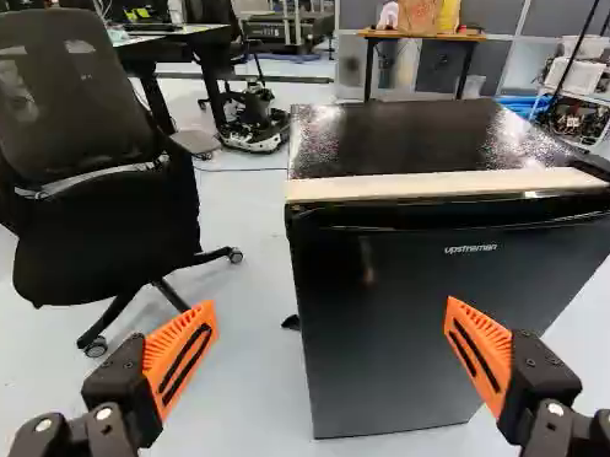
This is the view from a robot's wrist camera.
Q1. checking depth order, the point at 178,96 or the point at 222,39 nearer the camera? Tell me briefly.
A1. The point at 222,39, by the look of it.

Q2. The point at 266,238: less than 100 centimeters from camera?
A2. nope

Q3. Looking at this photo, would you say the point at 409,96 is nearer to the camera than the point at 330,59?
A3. yep

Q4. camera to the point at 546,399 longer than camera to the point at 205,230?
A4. nope

